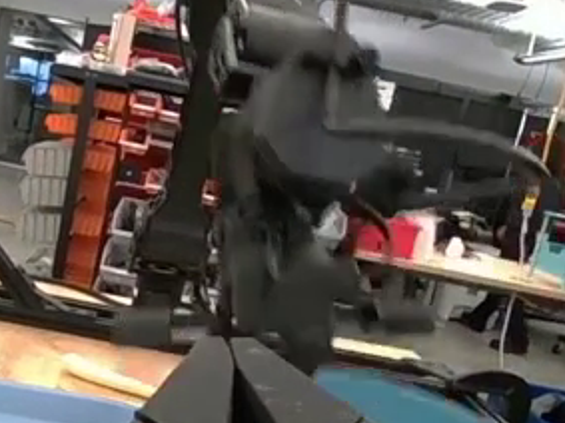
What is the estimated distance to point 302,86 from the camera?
32.1 cm

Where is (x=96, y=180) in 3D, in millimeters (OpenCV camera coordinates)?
(-754, -128, 2539)

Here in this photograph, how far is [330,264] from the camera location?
35.6cm

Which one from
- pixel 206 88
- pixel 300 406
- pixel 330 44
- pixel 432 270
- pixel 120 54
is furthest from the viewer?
pixel 120 54

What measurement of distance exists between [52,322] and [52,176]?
6.664 ft

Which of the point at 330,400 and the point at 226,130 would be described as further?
the point at 226,130

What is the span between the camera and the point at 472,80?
525.8cm

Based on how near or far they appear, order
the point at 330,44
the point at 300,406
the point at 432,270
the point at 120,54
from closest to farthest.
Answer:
the point at 300,406, the point at 330,44, the point at 432,270, the point at 120,54

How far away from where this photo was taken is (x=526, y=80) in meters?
5.311

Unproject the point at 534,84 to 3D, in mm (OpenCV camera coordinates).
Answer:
(1836, -938, 5324)

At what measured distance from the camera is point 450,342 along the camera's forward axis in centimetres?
375.9

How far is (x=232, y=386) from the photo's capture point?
8.4cm

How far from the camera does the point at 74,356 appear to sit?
0.616m

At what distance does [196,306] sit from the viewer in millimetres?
743

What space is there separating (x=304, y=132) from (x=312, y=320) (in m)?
0.106

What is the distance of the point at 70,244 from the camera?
8.376ft

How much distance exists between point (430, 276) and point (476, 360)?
1389mm

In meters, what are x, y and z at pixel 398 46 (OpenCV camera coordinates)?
(0.826, -1.223, 5.146)

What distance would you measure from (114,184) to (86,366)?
2.017m

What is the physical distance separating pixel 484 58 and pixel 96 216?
3678 mm

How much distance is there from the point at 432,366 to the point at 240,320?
56.4cm

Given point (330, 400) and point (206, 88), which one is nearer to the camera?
point (330, 400)

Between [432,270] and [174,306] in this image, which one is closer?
[174,306]
